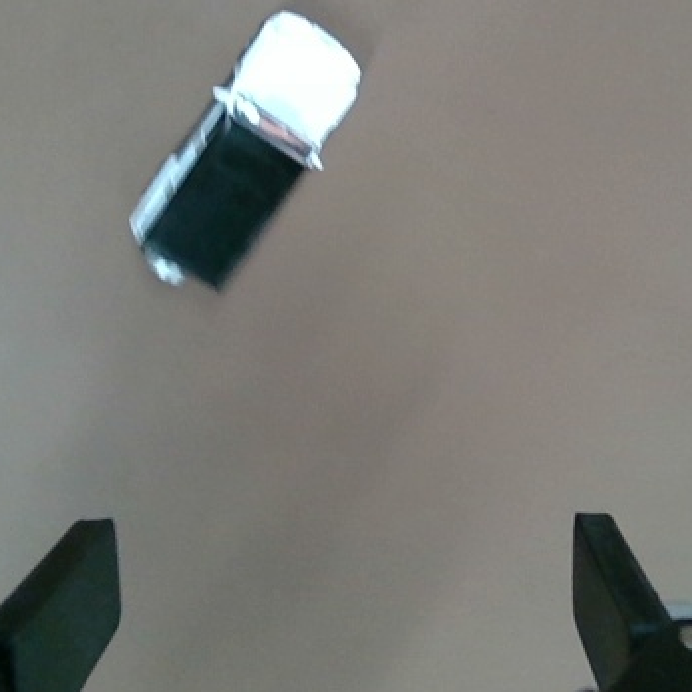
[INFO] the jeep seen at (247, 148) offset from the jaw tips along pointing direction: 18.8 centimeters
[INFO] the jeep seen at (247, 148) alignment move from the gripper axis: 5.7 centimeters left, then 8.9 centimeters up
